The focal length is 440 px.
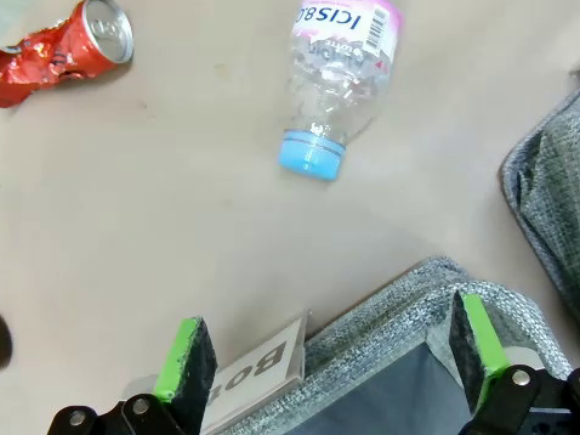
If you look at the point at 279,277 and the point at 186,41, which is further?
the point at 186,41

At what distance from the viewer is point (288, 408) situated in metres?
0.163

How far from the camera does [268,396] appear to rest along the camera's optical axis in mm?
168

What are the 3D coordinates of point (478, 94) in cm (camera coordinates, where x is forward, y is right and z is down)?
(23.4, 11.1, -7.0)

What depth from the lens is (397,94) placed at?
0.244 metres

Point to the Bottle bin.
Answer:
(399,308)

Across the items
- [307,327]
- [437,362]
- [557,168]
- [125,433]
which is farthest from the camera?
[307,327]

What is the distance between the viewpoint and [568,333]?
0.215 meters

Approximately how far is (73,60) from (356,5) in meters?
0.178

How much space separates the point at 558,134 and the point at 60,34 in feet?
0.974

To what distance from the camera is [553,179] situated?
0.621 ft

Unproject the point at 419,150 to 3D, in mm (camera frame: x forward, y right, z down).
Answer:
(240, 73, -37)

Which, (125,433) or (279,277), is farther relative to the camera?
(279,277)

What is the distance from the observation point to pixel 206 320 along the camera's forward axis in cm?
26.0

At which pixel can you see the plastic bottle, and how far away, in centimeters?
(345,34), 19.7 centimeters

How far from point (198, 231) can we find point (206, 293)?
0.038 metres

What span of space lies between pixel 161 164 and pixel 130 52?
86mm

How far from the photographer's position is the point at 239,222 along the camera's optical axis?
10.18 inches

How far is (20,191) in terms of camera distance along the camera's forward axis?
0.972 ft
